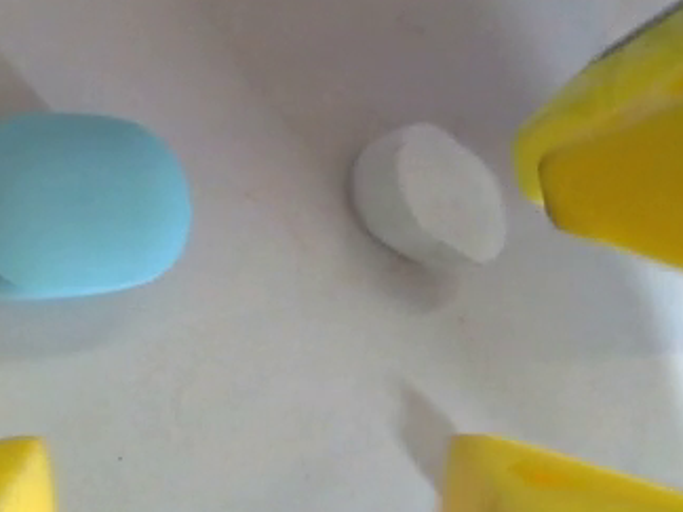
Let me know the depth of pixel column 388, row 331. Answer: 28.4 cm from the camera.
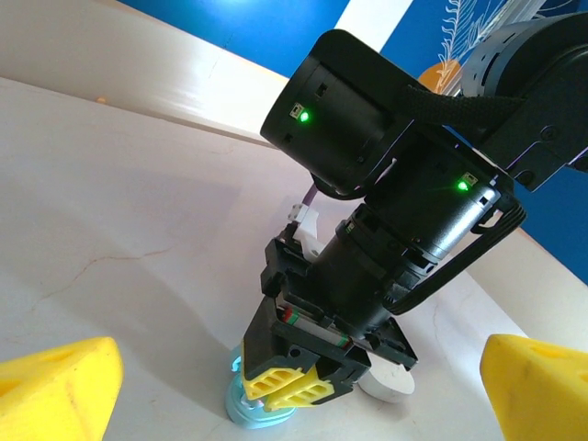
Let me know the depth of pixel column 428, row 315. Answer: 52.8 cm from the camera.
